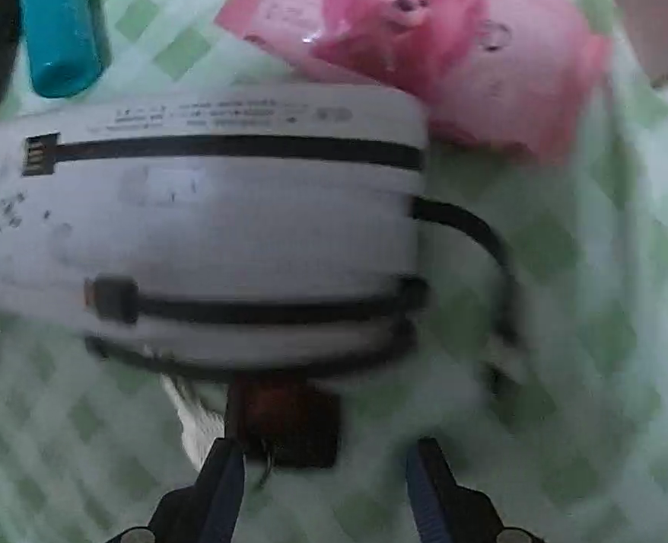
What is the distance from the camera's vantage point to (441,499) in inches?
3.17

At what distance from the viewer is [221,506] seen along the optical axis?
83 mm

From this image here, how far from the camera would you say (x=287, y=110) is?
0.097m

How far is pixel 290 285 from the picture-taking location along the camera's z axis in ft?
0.328

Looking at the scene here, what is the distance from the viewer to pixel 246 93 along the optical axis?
0.099 m

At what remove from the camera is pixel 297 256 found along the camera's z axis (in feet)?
0.326

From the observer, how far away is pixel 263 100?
0.322 feet
